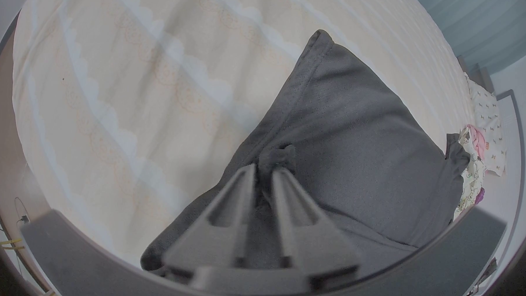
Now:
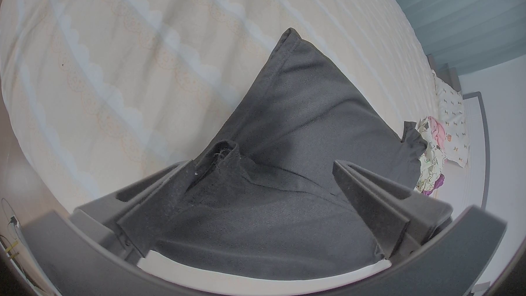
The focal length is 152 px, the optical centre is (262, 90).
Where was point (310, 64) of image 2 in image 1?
[347, 71]
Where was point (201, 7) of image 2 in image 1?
[209, 13]
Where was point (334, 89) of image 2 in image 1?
[375, 100]
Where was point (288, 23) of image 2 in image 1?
[314, 26]
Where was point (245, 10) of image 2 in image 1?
[262, 14]
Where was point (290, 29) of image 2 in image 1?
[319, 32]
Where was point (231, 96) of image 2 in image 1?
[247, 118]
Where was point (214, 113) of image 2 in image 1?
[223, 140]
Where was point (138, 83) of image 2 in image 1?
[134, 102]
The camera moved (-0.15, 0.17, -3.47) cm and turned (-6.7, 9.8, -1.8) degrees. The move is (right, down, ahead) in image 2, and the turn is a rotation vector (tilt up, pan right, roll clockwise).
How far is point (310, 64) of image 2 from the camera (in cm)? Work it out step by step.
Match in image 1: (347, 71)
Lens distortion: too large to triangulate
Estimated depth ~ 18.3 cm
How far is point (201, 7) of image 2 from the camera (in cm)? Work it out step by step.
Match in image 1: (209, 13)
Lens distortion: too large to triangulate
Estimated depth ~ 14.7 cm
